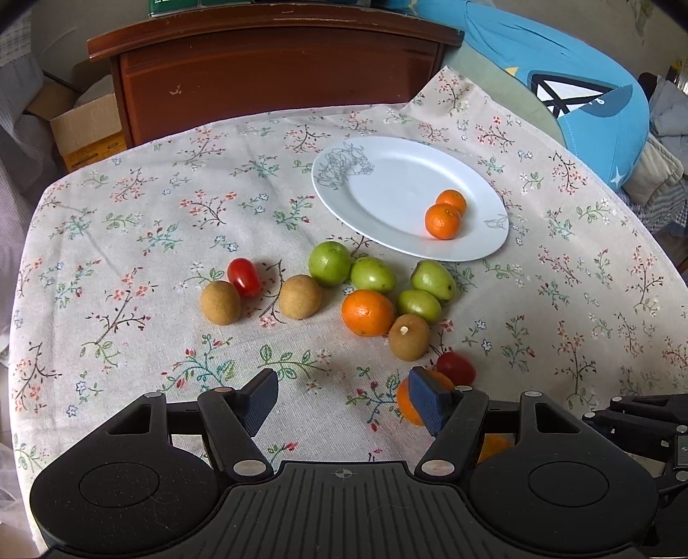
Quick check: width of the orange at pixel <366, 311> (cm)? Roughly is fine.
3
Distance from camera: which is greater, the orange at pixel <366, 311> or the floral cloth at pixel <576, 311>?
floral cloth
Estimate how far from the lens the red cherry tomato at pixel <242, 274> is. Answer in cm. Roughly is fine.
21
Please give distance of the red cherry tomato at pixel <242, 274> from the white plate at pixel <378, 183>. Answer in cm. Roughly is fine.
18
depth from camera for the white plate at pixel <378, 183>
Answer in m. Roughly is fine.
0.31
